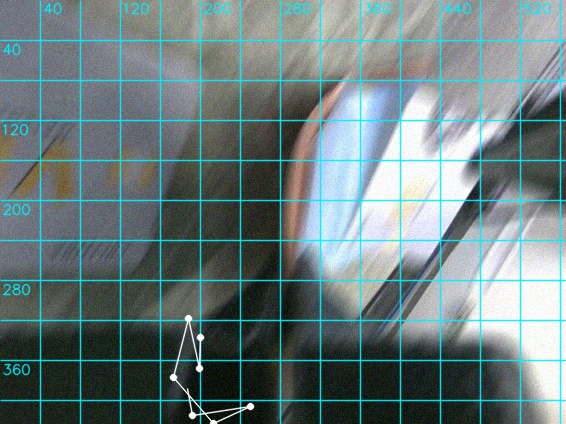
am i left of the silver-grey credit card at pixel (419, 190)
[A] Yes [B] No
[A]
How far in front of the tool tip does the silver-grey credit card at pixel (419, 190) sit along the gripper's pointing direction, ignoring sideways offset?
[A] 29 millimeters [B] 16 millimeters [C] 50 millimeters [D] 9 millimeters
[C]
